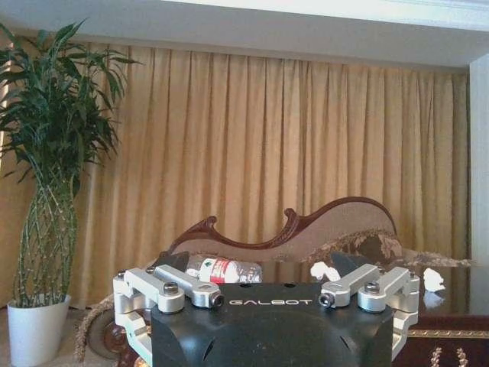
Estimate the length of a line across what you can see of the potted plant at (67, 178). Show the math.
Physical size ~ 178.6 cm
Endpoints: (67, 26), (67, 311)
Size in pixels = 311 - 26 = 285 px
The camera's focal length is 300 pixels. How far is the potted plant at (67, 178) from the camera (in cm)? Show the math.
Distance = focal length * physical size / size in pixels = 300 * 178.6 / 285 = 188.0 cm
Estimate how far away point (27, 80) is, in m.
1.888
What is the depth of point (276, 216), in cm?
267.1
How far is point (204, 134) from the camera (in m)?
2.684
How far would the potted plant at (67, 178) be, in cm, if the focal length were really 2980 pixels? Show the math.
Distance = focal length * physical size / size in pixels = 2980 * 178.6 / 285 = 1867.5 cm
